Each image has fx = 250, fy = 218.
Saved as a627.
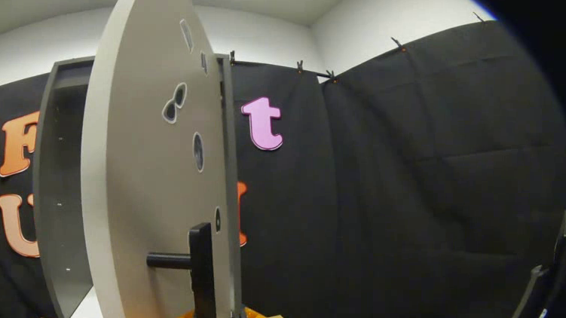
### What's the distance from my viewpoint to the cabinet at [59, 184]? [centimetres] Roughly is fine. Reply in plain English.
It's about 36 cm away.

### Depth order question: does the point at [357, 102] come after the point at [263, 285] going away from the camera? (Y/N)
Y.

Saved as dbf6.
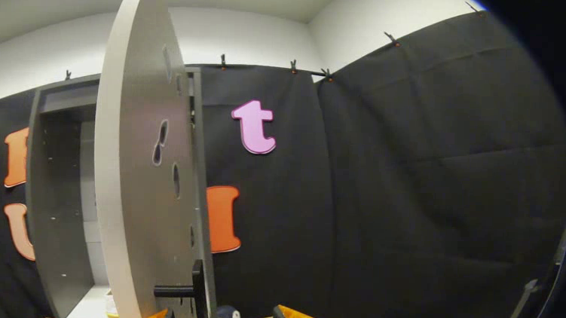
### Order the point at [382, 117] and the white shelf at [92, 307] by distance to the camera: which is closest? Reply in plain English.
The white shelf at [92, 307].

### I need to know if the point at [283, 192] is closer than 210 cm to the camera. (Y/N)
Y.

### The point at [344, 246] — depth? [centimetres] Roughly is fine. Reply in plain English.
I'd estimate 109 cm.

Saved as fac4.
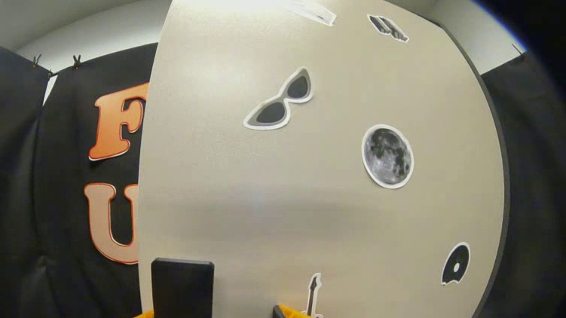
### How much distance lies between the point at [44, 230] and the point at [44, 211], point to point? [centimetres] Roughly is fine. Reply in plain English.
I'd say 9 cm.

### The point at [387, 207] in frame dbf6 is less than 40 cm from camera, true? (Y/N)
N.

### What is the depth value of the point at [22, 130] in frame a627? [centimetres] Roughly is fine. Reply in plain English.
Somewhere near 61 cm.

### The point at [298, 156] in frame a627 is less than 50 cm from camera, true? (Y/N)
N.

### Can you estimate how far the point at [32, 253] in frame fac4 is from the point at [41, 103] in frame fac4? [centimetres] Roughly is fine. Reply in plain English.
I'd say 77 cm.

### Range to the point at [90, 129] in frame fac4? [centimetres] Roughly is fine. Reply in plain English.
72 cm from the camera.

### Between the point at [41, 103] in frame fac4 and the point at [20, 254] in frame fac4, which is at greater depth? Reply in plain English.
I think the point at [41, 103] in frame fac4.

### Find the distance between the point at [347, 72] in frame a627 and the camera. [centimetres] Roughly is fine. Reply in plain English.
It's about 123 cm away.

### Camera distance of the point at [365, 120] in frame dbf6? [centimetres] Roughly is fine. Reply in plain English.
Somewhere near 108 cm.

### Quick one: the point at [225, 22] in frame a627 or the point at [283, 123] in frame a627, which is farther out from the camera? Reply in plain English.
The point at [225, 22] in frame a627 is further away.

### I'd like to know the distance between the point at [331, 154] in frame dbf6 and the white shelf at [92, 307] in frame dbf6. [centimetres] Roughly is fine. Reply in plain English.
The distance is about 120 cm.

